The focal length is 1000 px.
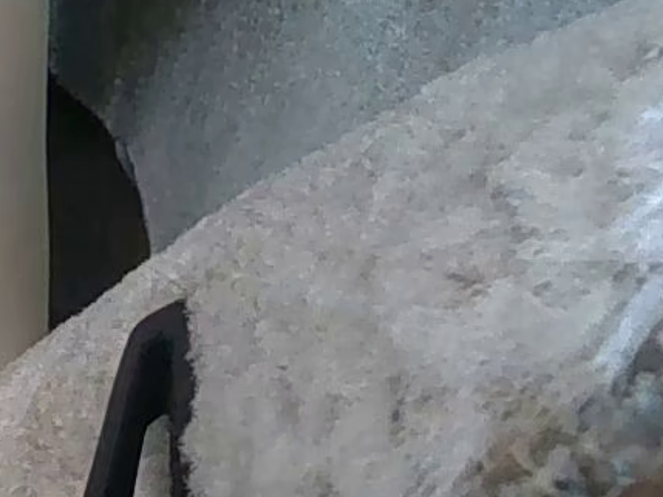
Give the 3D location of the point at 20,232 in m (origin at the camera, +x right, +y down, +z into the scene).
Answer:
(-0.105, -0.006, 0.327)

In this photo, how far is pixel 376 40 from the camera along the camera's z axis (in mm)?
378

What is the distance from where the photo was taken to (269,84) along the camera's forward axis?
43.0 centimetres

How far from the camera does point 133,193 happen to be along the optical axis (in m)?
0.562

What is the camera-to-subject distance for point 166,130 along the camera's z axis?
50.6 cm

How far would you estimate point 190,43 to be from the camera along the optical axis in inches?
18.25

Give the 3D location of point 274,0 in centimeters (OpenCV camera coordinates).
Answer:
(-2.5, -9.7, 41.2)

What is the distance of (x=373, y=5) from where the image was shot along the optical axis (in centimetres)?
37.2

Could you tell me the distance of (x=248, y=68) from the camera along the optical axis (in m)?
0.440

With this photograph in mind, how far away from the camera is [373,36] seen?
0.378m

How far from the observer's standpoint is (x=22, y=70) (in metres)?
0.282

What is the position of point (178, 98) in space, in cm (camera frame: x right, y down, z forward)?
(-7.5, -7.2, 48.8)
